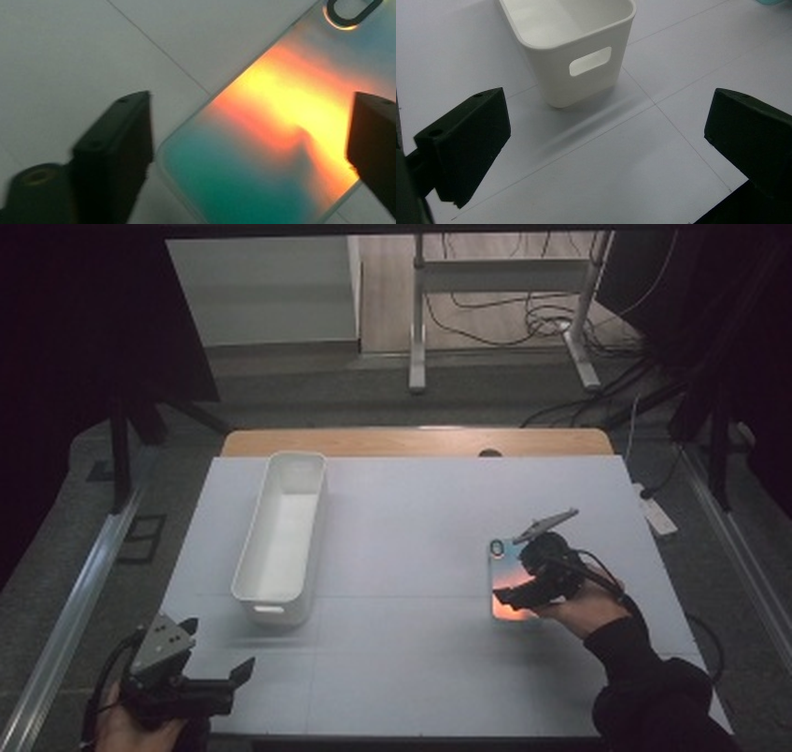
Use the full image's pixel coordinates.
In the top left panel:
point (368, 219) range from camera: 13.6cm
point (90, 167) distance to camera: 6.7cm
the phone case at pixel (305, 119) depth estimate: 14.7cm
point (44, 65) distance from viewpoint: 17.2cm
